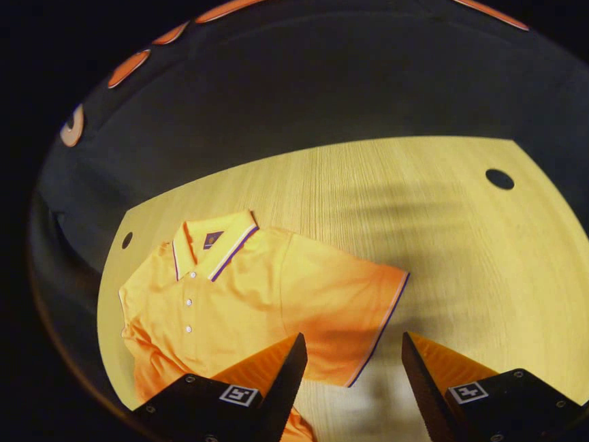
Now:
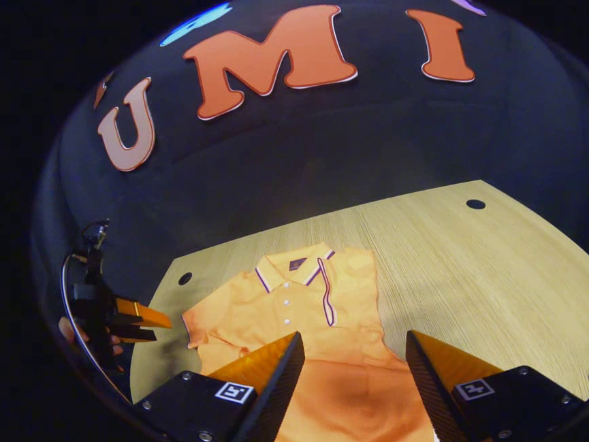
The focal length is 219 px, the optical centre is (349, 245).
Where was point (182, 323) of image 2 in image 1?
[119, 301]
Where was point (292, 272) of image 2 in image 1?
[205, 252]
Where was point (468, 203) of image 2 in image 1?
[488, 174]
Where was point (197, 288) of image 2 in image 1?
[134, 255]
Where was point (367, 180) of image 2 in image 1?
[334, 113]
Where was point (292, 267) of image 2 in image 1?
[207, 243]
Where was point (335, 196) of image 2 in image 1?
[285, 134]
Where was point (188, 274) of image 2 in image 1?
[130, 234]
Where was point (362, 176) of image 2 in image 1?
[326, 106]
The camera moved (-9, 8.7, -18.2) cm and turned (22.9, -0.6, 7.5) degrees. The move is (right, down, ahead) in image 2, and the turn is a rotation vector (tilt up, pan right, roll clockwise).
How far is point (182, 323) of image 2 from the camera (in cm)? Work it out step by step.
Same point in image 1: (119, 301)
Lens distortion: too large to triangulate
Estimated depth ≈ 35.4 cm
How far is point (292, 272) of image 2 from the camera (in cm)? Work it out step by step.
Same point in image 1: (205, 252)
Lens distortion: too large to triangulate
Estimated depth ≈ 41.9 cm
